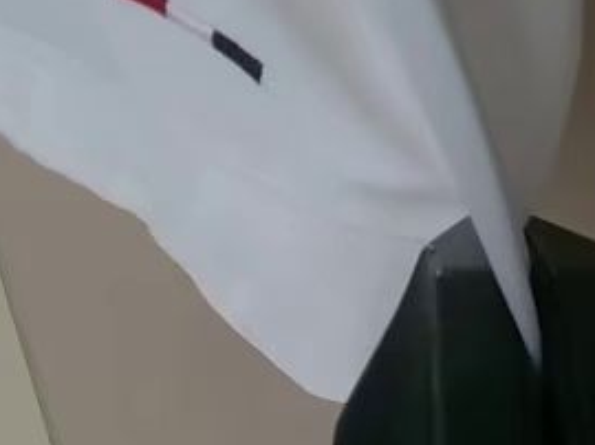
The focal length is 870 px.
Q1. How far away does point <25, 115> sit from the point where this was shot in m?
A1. ~0.225 m

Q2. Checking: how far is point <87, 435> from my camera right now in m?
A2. ~0.277 m

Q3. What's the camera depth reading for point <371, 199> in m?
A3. ~0.119 m

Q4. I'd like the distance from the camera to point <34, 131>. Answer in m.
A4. ~0.225 m

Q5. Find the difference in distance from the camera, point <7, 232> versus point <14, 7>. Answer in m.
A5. ~0.093 m

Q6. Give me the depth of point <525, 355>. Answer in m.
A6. ~0.068 m

